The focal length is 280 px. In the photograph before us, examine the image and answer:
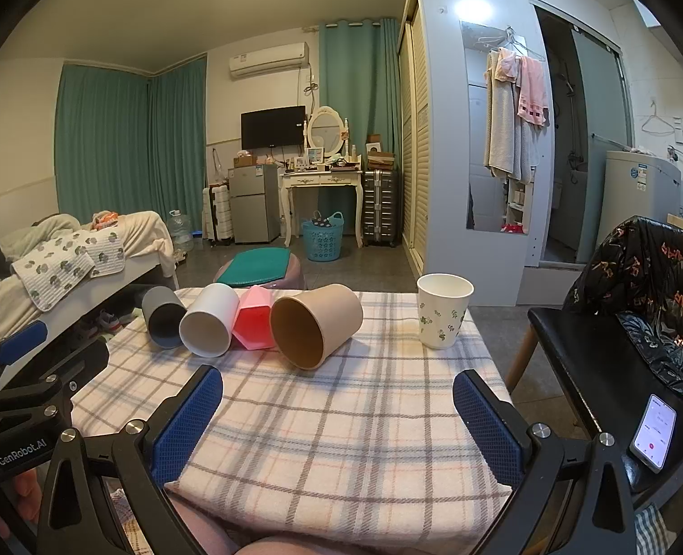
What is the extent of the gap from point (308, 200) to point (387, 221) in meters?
0.856

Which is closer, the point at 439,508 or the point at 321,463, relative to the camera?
the point at 439,508

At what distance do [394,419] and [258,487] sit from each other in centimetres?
14.0

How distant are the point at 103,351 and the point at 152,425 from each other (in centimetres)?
9.5

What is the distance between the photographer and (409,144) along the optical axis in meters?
2.088

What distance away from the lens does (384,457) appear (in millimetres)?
196

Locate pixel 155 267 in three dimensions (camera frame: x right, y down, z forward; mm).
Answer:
(-1284, -81, 1608)

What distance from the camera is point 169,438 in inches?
2.41

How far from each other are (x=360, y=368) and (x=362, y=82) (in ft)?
9.648

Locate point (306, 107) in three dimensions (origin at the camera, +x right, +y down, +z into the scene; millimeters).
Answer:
(-366, -1794, 2522)

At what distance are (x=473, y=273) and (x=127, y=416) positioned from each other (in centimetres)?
153.3

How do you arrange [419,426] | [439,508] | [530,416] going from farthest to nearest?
[530,416] → [419,426] → [439,508]

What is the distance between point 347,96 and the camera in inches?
95.35

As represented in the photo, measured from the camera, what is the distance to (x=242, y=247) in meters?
2.691

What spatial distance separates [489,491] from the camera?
14.7 centimetres

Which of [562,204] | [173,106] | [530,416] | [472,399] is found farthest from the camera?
[173,106]

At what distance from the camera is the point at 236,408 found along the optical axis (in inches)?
9.79

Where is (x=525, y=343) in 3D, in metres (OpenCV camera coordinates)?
(0.432, 0.149, 0.533)

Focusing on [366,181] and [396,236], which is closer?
[366,181]

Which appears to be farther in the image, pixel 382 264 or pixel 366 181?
pixel 366 181

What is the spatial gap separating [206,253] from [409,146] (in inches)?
85.19

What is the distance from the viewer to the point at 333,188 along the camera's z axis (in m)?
2.672

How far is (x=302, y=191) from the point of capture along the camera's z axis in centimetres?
273.0
